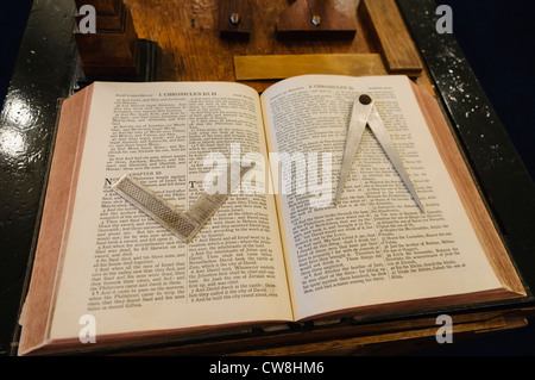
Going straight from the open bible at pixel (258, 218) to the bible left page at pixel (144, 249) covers 4.4 inches.
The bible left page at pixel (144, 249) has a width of 9.0 inches.
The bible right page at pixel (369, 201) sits 19.4 inches from the camera.
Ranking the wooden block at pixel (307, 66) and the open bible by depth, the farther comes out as the wooden block.
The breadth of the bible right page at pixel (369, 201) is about 7.0 inches.
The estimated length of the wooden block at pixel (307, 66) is 7.2 inches.
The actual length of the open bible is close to 16.7 inches.
